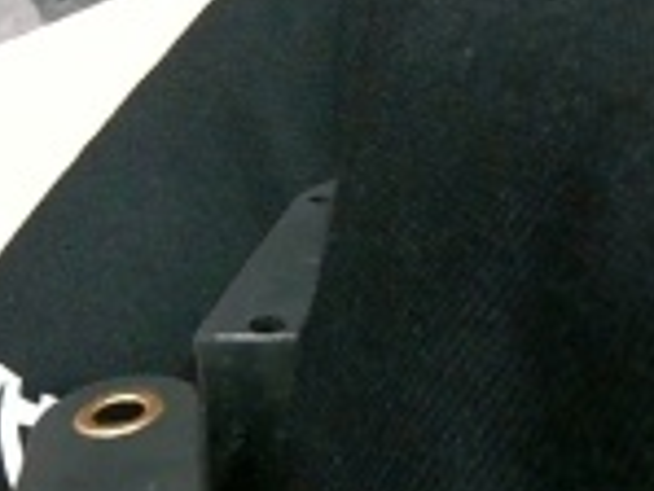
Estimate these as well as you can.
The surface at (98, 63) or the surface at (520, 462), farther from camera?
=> surface at (98, 63)
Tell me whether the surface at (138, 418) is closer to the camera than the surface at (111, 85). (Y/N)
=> Y
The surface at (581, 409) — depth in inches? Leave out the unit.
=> 2.5
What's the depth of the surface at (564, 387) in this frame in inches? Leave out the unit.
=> 2.5
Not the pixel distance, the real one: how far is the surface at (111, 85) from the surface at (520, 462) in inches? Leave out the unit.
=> 12.2
